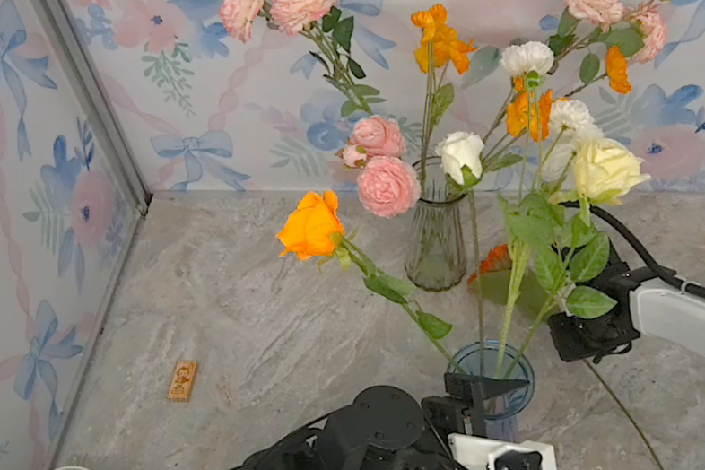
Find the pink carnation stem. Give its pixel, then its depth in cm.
(388, 185), 77.6 cm
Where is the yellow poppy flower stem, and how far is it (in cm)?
(439, 47), 86.3 cm
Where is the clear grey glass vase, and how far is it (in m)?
(435, 248), 1.027 m
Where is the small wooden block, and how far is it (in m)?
(184, 374), 0.987 m
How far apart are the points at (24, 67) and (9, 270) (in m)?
0.283
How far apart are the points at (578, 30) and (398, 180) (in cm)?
32.2
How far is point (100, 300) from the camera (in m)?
1.151
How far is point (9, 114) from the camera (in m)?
0.889
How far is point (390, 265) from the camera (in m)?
1.137
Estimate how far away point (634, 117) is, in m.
1.144
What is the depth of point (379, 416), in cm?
50.1
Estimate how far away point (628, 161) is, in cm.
63.3
